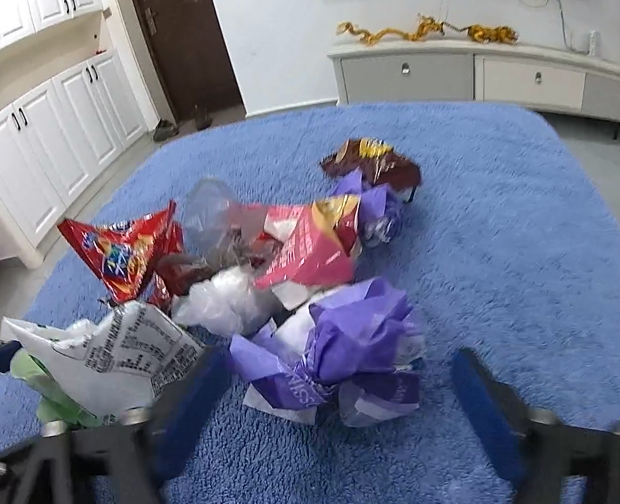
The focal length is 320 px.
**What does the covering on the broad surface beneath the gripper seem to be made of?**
It seems to be made of a soft, fuzzy fabric.

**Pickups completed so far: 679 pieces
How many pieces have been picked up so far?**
So far, 679 pieces have been picked up.

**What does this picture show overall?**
A gripper is held over a pile of crumpled wrappers and packaging on a blue fuzzy surface, with cabinets and a door in the background.

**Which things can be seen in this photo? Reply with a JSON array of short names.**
["blue fuzzy surface", "crumpled purple wrappers", "red snack wrapper", "pink and gold wrapper", "brown wrapper", "white packet with printed text", "clear plastic", "gripper jaws", "white cabinets", "dark brown door", "low cabinet with drawers", "golden ornament", "shoes"]

**How much distance separates the camera from the purple bag seen at column 344, row 356?**
Approximately 9.8 cm.

**What is the distance between the camera and the point seen at column 525, row 226?**
Roughly 17.7 cm.

